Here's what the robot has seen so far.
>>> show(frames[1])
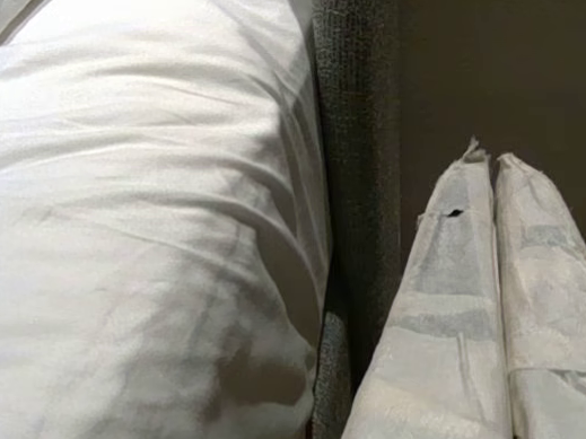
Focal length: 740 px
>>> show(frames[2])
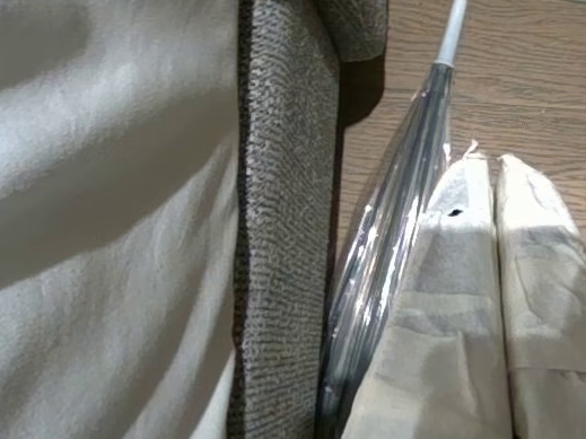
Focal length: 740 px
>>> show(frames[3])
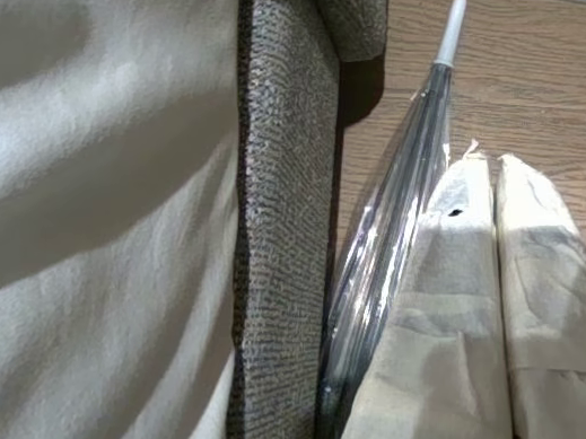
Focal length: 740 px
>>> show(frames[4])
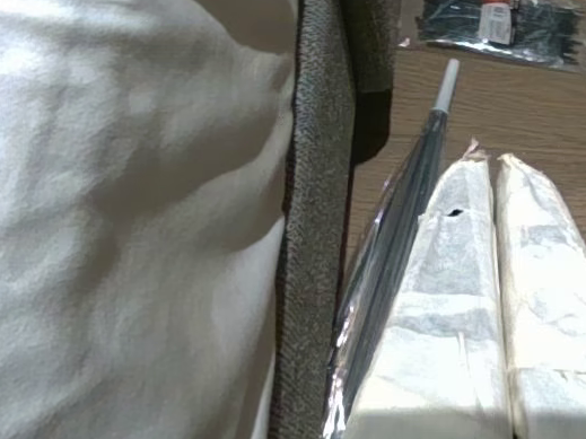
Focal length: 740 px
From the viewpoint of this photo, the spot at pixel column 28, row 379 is 7 inches away.
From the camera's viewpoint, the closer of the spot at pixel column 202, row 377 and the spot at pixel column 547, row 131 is the spot at pixel column 202, row 377.
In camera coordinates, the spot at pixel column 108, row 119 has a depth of 8 inches.
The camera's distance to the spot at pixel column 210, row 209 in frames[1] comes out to 14 inches.
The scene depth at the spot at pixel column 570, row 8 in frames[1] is 29 inches.
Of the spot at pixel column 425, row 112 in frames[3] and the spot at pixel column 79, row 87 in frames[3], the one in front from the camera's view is the spot at pixel column 79, row 87 in frames[3].
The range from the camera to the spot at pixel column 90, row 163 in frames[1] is 14 inches.
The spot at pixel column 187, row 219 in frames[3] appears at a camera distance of 10 inches.
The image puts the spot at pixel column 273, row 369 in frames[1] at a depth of 16 inches.
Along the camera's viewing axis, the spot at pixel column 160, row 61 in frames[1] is 17 inches out.
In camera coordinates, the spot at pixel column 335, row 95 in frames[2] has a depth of 21 inches.
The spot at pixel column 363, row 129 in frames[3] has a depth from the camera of 27 inches.
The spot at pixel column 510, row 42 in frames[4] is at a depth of 32 inches.
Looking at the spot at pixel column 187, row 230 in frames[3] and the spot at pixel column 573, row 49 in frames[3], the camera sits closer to the spot at pixel column 187, row 230 in frames[3].
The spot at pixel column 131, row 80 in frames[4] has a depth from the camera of 9 inches.
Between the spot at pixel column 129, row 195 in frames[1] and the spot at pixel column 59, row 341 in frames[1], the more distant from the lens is the spot at pixel column 129, row 195 in frames[1].
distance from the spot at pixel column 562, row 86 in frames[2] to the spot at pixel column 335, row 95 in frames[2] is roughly 10 inches
